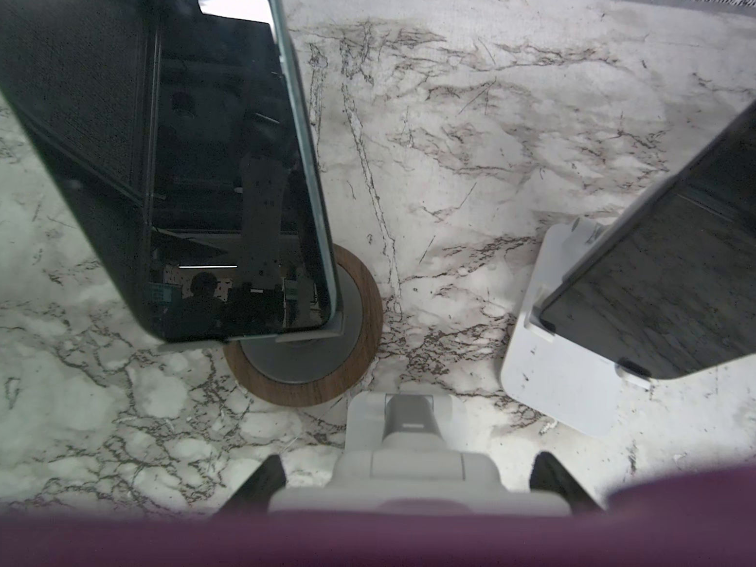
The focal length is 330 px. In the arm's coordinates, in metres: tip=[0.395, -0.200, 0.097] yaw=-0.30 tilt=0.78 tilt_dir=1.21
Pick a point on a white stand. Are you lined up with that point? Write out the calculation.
White stand: at (558, 377)
Spot straight below the gripper: (392, 439)
Gap right in the picture: about 0.094 m
Gap up in the picture: about 0.030 m
Picture right, in the arm's axes = (cos(yaw), sin(yaw)) = (cos(-0.30), sin(-0.30)) = (0.955, -0.296)
Picture up, in the arm's axes = (-sin(yaw), cos(yaw)) = (0.296, 0.955)
Move = gap right * picture right + gap up * picture up = 0.094 * (0.955, -0.296) + 0.030 * (0.296, 0.955) = (0.099, 0.001) m
Target = tip + move = (0.395, -0.200) + (0.099, 0.001) = (0.494, -0.199) m
Distance to move = sqrt(0.099^2 + 0.001^2) = 0.099 m
Lined up (within 0.02 m)? 0.099 >= 0.02, so no
